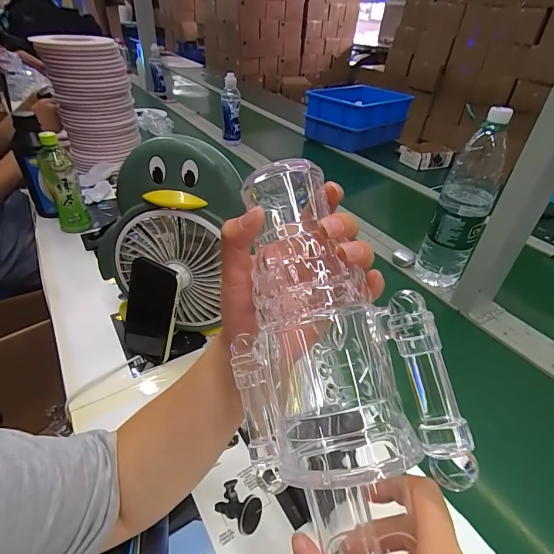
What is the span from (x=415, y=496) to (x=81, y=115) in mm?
1118

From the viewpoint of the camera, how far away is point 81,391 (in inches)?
18.48

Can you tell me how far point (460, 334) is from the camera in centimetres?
65.9

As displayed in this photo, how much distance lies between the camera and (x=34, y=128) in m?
0.713

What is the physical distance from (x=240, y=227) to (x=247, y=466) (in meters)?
0.329

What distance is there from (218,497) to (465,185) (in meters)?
0.623

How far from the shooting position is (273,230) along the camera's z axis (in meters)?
0.198

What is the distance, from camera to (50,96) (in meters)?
0.972

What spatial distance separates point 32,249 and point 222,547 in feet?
3.361

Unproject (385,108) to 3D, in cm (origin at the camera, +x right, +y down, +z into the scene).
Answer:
(40.4, -63.0, 131.0)

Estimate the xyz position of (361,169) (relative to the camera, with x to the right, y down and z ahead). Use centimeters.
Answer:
(33.2, -41.9, 137.1)

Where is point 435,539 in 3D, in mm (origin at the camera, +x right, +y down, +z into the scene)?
(75, 124, 166)

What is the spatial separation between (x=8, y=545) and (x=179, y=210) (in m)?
0.338

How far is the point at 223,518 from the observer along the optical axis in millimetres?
366

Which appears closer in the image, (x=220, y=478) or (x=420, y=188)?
(x=220, y=478)

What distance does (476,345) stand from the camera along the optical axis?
2.092ft

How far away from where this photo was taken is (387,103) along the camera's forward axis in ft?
4.265

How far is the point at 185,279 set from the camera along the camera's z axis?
0.474m

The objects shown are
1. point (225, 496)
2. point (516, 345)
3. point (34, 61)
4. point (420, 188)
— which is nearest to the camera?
point (225, 496)

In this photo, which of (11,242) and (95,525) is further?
(11,242)

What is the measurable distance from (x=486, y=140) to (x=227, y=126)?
915 millimetres

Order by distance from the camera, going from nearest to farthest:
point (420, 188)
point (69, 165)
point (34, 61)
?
point (69, 165) → point (420, 188) → point (34, 61)

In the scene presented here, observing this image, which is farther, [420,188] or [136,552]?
[420,188]
